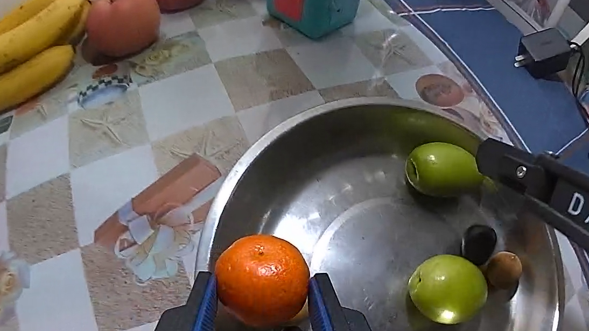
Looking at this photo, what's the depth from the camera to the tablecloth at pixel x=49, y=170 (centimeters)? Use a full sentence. Seen from the camera, the tablecloth at pixel x=49, y=170 lies at a depth of 21.9 cm.
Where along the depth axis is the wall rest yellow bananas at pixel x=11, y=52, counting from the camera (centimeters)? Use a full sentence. From the viewpoint of this photo, the wall rest yellow bananas at pixel x=11, y=52 is 22.1 cm away.
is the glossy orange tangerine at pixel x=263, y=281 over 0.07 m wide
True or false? False
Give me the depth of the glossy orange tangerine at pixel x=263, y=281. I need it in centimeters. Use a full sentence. The glossy orange tangerine at pixel x=263, y=281 is at a depth of 10.9 cm.
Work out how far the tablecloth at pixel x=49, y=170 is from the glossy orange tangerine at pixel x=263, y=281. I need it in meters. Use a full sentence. Taking depth into account, the tablecloth at pixel x=49, y=170 and the glossy orange tangerine at pixel x=263, y=281 are 0.204 m apart.
